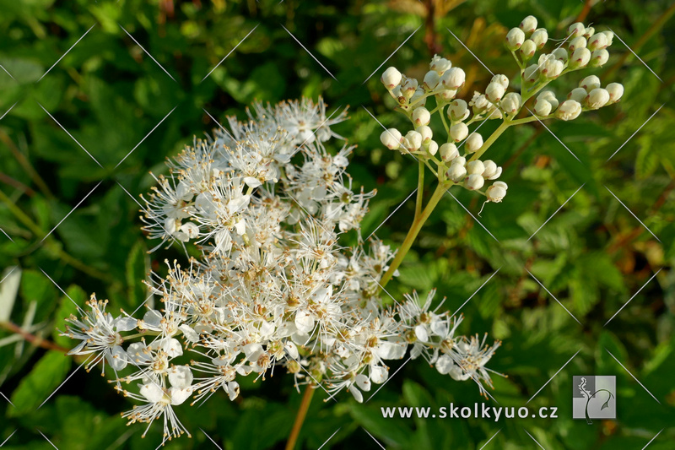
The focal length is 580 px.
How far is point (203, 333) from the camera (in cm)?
8.0
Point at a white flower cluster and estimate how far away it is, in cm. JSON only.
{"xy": [267, 279], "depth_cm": 8.0}
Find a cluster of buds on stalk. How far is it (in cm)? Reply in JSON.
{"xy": [494, 104], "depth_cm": 8.0}
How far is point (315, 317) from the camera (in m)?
0.080
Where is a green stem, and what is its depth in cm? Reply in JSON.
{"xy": [413, 234], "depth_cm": 8.5}
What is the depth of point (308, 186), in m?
0.092
